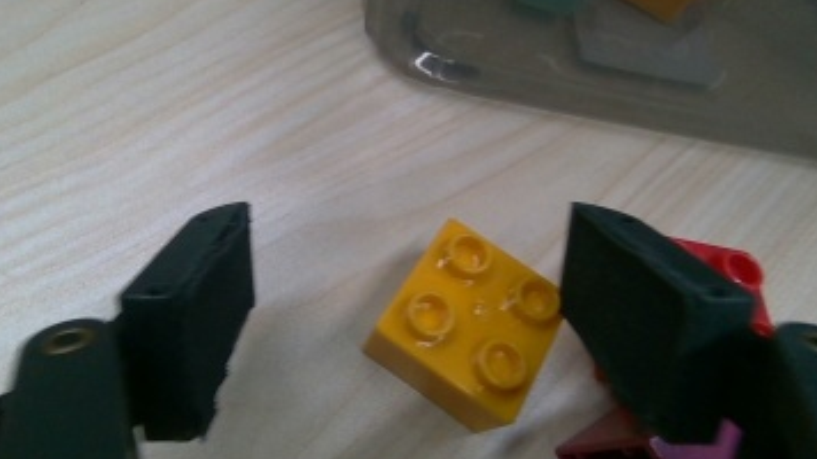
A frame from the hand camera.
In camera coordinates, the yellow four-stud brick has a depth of 99 mm.
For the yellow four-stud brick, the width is 31 mm.
